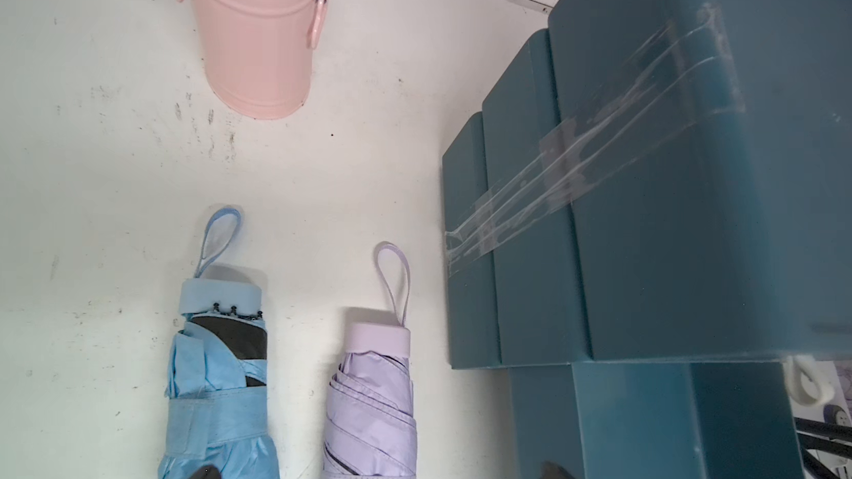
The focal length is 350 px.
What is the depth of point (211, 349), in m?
0.227
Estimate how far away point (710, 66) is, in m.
0.134
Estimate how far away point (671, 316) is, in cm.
14.0
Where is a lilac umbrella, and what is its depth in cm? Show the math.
Location: (367, 452)
Edges: (325, 402), (413, 407)
Apparent span = sqrt((413 - 325)^2 + (407 - 402)^2) = 88 px
True span ≈ 6.8 cm
Depth = focal length * true span / apparent span = 350 * 6.8 / 88 = 27.0 cm
